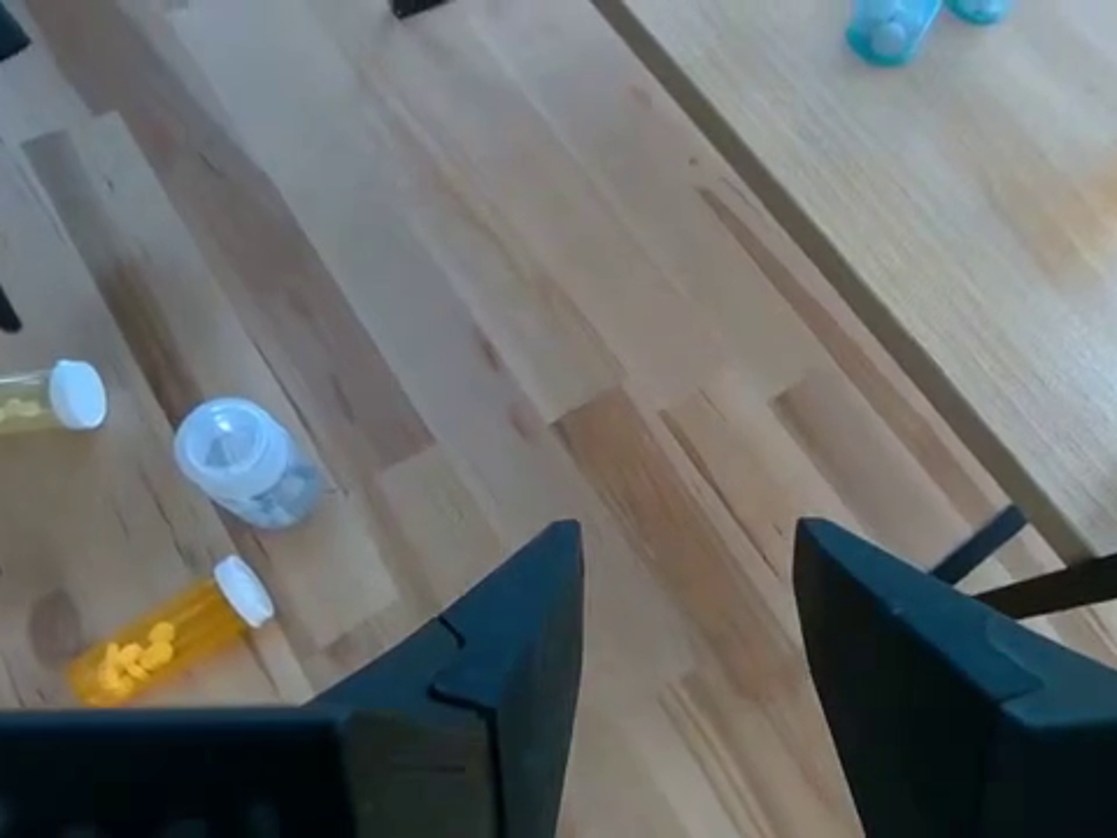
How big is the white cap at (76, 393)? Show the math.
Real size ≈ 2.7 cm
Endpoints: (76, 361), (76, 429)
Size in pixels = 429 − 361 = 68 px
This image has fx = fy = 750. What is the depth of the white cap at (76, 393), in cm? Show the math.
Depth = focal length × real size / size in pixels = 750 × 2.7 / 68 = 29.8 cm
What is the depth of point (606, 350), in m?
0.349
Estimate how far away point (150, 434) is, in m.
0.306
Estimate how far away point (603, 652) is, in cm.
29.9
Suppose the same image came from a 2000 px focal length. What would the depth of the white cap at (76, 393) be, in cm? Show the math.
Depth = focal length × real size / size in pixels = 2000 × 2.7 / 68 = 79.4 cm
